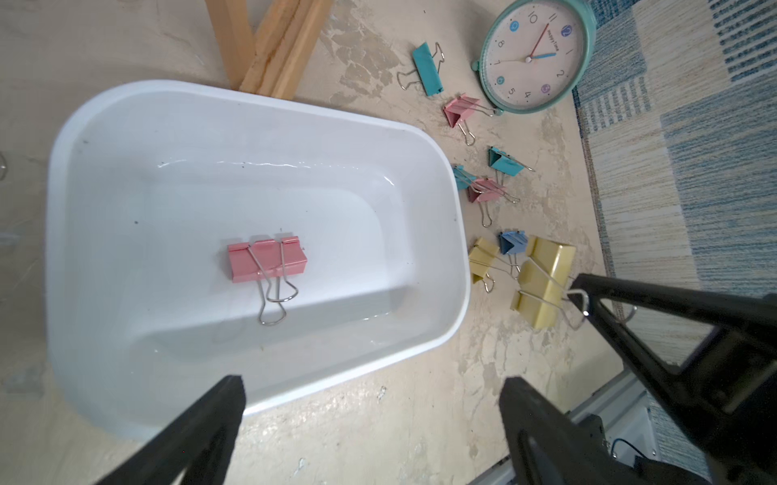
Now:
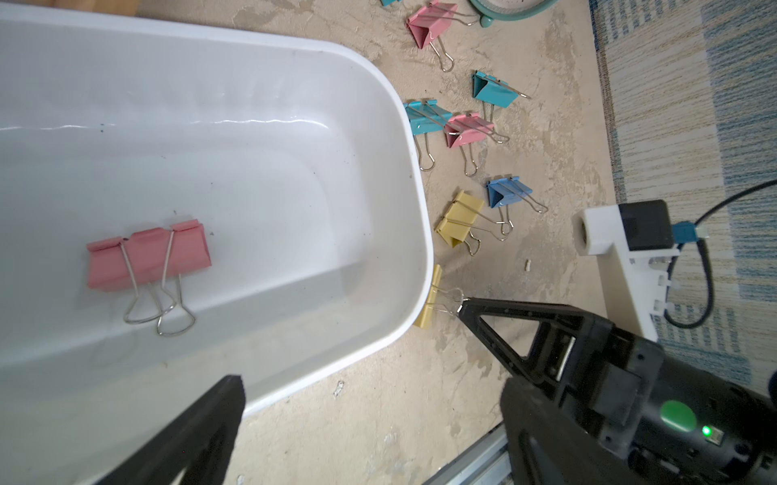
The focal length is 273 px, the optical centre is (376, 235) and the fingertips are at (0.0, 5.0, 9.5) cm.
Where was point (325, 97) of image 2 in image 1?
[392, 158]
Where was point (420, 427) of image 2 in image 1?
[444, 442]
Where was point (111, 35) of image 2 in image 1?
[273, 110]
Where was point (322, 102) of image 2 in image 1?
[388, 161]
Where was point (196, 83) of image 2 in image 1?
[313, 142]
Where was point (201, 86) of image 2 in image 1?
[315, 144]
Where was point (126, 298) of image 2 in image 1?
[243, 290]
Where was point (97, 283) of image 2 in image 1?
[234, 274]
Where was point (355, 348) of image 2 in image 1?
[399, 350]
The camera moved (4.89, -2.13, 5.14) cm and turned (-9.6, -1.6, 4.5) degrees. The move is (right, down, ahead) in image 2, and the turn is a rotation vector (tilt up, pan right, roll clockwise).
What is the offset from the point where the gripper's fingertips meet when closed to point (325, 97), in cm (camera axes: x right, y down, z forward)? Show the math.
In image 1: (392, 158)
Lens distortion: small
With the camera's turn undone = (392, 158) rotated by (9.6, 1.6, -4.5) degrees = (393, 104)
Shift in x = 393 - 325 = 68 px
Pixels from centre = 393 - 376 = 17 px
Depth = (focal length · move right - pixels from centre · move ahead) / shift = (273 · 4.89 - 17 · 5.14) / 68 = (1334.97 - 87.38) / 68 = 1247.59 / 68 = 18.3 cm
Right of the camera ≈ -3.3 cm
Down from the camera ≈ -8.6 cm
Offset = (right, down, depth) - fingertips = (-3.3, -8.6, 18.3) - (0.0, 5.0, 9.5) = (-3.3, -13.6, 8.8) cm
Between the fingers? no
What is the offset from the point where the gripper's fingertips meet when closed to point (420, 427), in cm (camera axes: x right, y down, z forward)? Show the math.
In image 1: (444, 442)
Lens distortion: small
With the camera's turn undone = (444, 442) rotated by (9.6, 1.6, -4.5) degrees = (458, 373)
Shift in y = 373 - 427 = -54 px
Pixels from centre = 373 - 235 = 138 px
Depth = (focal length · move down - pixels from centre · move ahead) / shift = (273 · (-2.13) - 138 · 5.14) / (-54) = (-581.49 - 709.32) / (-54) = -1290.81 / (-54) = 23.9 cm
Right of the camera ≈ 3.9 cm
Down from the camera ≈ 15.8 cm
Offset = (right, down, depth) - fingertips = (3.9, 15.8, 23.9) - (0.0, 5.0, 9.5) = (3.9, 10.8, 14.4) cm
Between the fingers? no
